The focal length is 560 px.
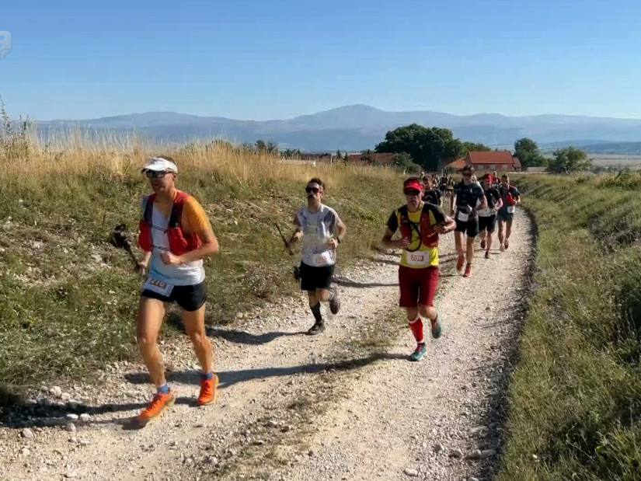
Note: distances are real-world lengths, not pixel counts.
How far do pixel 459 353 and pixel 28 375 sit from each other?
14.5 ft

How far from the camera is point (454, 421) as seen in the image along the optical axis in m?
4.79

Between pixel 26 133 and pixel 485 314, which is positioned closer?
pixel 485 314

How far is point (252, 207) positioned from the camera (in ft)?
43.7

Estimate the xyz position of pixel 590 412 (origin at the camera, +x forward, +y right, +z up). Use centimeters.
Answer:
(404, 200, -128)

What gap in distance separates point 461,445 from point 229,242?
7108 millimetres

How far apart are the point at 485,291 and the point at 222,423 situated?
6172 mm

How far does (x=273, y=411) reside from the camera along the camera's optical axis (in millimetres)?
5005

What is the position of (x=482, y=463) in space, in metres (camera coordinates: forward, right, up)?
(4.08, 1.20, -1.65)

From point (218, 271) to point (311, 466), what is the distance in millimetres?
5384

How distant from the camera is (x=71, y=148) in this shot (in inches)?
445

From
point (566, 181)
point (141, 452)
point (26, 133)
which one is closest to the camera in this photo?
point (141, 452)

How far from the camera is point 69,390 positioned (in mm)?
5312

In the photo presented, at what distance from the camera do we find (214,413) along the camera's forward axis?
16.5ft

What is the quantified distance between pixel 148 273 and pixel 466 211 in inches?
294

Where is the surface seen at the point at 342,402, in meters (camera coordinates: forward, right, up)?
(5.12, 0.20, -1.48)

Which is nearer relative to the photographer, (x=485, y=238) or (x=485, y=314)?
(x=485, y=314)

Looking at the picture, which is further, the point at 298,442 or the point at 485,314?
the point at 485,314

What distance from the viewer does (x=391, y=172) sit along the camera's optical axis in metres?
30.4

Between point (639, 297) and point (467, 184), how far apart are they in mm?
5445

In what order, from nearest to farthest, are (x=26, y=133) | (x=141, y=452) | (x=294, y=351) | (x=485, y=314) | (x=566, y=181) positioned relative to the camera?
(x=141, y=452) → (x=294, y=351) → (x=485, y=314) → (x=26, y=133) → (x=566, y=181)

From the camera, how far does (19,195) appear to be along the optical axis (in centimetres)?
883

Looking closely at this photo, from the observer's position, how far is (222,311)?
765cm
